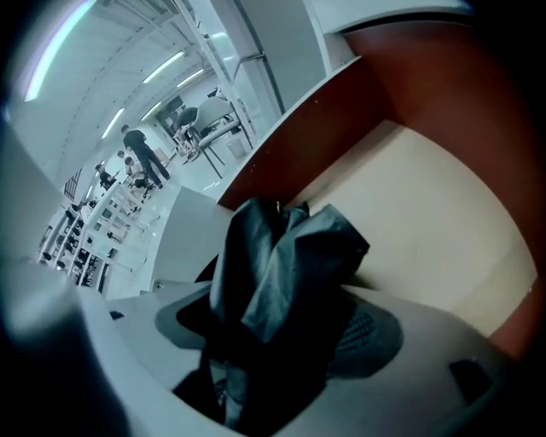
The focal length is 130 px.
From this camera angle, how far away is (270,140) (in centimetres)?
13.3

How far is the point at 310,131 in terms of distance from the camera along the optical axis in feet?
0.43

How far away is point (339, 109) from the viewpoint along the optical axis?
11.5 centimetres

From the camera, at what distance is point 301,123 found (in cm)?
12.4

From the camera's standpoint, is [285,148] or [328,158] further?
[328,158]

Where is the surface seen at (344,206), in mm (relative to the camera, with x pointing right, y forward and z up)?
(82, 142, 14)

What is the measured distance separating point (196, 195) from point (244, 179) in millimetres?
74

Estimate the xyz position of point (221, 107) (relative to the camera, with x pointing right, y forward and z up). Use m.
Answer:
(-0.567, 1.059, 1.192)

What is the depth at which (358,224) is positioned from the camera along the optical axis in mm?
124

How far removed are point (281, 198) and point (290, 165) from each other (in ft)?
0.18

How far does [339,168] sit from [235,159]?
1714mm

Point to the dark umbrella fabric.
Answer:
[281,265]

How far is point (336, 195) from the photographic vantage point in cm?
15.4

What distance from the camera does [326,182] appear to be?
0.17 meters

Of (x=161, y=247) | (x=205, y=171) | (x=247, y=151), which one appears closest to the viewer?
(x=161, y=247)

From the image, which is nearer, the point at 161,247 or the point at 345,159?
the point at 161,247

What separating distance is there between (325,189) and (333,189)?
0.01 meters

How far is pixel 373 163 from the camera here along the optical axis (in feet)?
0.43
